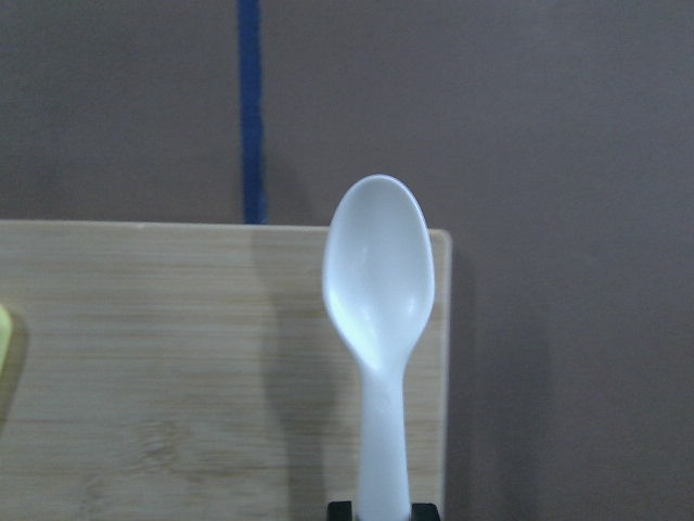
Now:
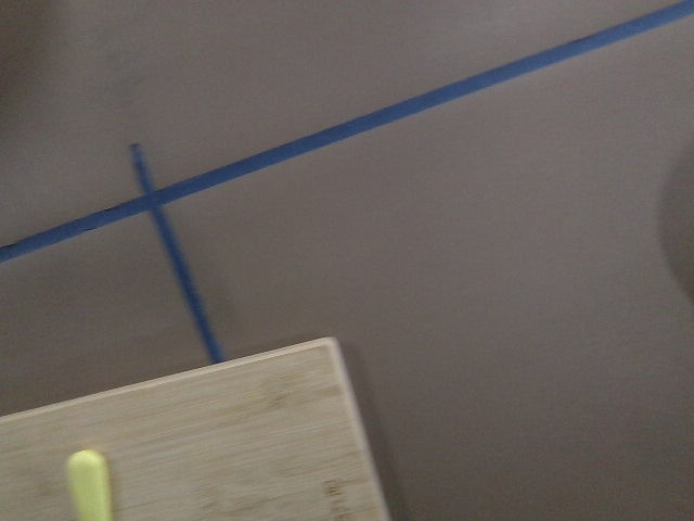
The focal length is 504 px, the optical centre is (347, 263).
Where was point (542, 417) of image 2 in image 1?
out of view
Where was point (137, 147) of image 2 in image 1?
out of view
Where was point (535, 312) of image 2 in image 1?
out of view
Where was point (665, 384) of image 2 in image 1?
out of view
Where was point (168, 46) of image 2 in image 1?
out of view
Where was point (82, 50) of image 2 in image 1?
out of view
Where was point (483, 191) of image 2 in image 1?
out of view
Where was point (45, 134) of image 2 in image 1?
out of view
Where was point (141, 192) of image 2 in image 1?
out of view
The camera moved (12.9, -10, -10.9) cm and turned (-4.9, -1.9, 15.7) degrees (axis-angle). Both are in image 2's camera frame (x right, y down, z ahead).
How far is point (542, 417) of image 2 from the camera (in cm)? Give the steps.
Match in image 1: out of view, so can't triangulate
Estimated depth ≈ 31.6 cm
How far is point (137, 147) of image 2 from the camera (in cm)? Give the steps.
Match in image 1: out of view, so can't triangulate
Estimated depth ≈ 32.0 cm
